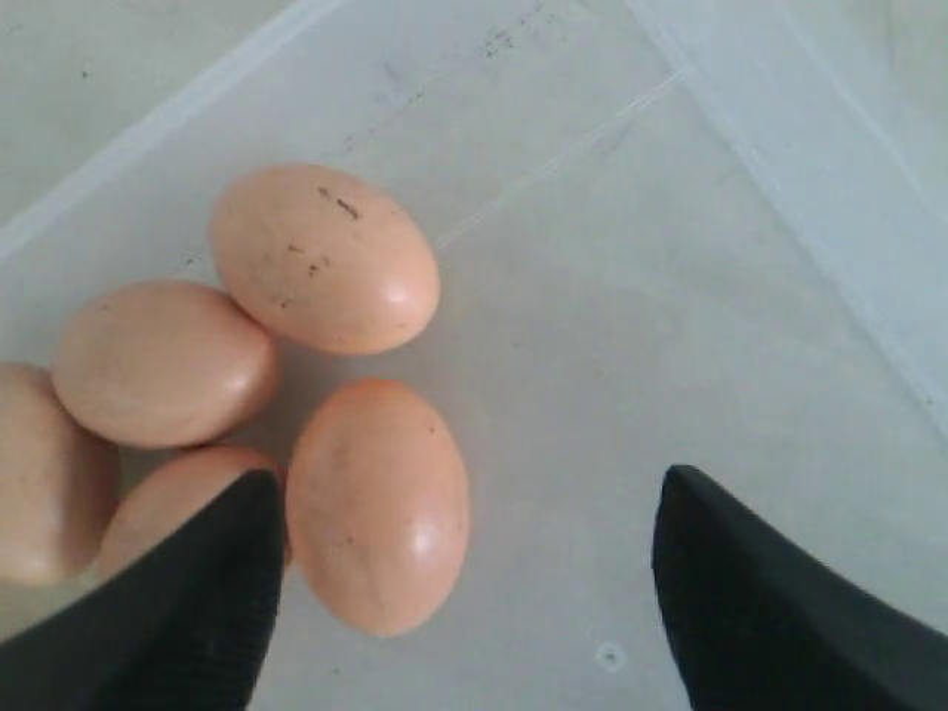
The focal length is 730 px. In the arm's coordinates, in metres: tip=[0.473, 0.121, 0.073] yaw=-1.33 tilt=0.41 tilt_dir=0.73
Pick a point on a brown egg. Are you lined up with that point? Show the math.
Brown egg: pixel (320, 255)
Spot straight below the gripper: (520, 446)
Error right in the picture ≈ -0.038 m
Error up in the picture ≈ 0.046 m
Picture right, in the arm's axes = (cos(yaw), sin(yaw)) = (cos(-1.33), sin(-1.33)) = (0.238, -0.971)
Picture up, in the arm's axes = (-sin(yaw), cos(yaw)) = (0.971, 0.238)
Move = error right × picture right + error up × picture up = -0.038 × (0.238, -0.971) + 0.046 × (0.971, 0.238) = (0.036, 0.048) m
Goal = tip + move = (0.473, 0.121) + (0.036, 0.048) = (0.509, 0.169) m
Length of the move = √(0.036² + 0.048²) = 0.060 m
Lined up (within 0.02 m)? 0.060 ≥ 0.02, so no
